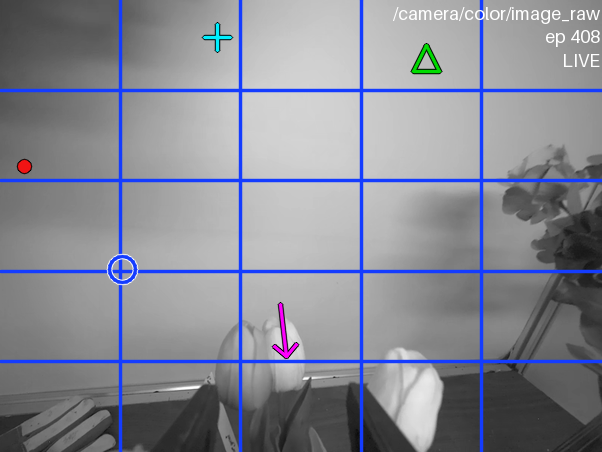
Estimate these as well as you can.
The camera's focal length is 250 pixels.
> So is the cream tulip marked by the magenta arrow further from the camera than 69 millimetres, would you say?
Yes.
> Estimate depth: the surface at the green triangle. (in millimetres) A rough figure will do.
Roughly 397 millimetres.
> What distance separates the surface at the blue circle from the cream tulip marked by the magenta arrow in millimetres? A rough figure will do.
Roughly 345 millimetres.
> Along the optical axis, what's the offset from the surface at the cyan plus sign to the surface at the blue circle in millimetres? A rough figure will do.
Roughly 50 millimetres.
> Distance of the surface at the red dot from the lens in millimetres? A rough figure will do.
Roughly 303 millimetres.
